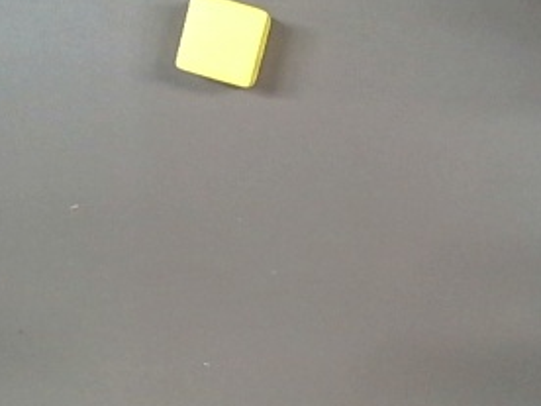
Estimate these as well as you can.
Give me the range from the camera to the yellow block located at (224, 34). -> 0.480 m.
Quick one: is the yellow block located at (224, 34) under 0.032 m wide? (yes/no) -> No.
